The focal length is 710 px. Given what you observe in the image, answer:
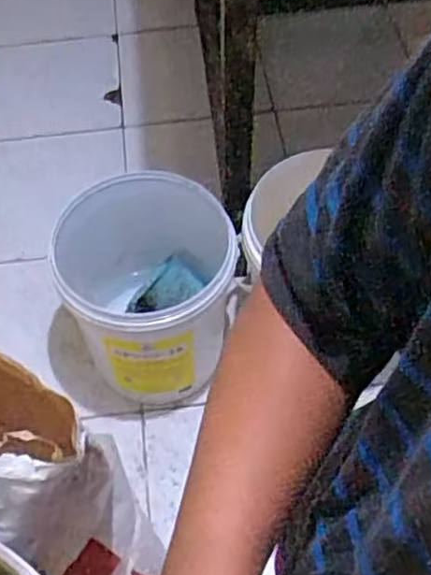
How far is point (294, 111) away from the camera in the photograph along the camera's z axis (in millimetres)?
1243

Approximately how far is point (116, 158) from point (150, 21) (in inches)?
19.49

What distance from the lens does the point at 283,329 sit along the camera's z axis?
36.6 centimetres

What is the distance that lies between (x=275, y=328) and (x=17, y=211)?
1.668 metres

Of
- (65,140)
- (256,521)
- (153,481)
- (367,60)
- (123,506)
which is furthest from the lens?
(65,140)

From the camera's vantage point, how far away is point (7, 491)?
0.637 m

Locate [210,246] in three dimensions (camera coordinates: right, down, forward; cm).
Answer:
(-1.1, -9.0, 153.1)

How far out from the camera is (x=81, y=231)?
4.356 ft

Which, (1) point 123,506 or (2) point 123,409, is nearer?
(1) point 123,506

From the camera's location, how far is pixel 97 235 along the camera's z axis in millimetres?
1359

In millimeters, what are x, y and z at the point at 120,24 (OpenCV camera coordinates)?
(-286, -788, 2074)

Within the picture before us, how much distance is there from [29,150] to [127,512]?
1.130m

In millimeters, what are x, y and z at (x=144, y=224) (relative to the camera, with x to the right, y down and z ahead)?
(-142, -125, 1399)

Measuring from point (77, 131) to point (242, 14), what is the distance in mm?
968

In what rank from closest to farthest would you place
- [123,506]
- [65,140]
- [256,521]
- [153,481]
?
1. [256,521]
2. [123,506]
3. [153,481]
4. [65,140]

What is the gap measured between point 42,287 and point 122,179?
46.1 centimetres

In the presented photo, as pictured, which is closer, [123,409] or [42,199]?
[123,409]

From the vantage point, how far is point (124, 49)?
2116 mm

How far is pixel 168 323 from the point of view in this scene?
114.8cm

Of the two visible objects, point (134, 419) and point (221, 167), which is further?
point (134, 419)

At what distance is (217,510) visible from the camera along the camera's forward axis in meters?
0.330

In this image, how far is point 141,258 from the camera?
146.8 cm

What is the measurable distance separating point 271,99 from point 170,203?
305 mm
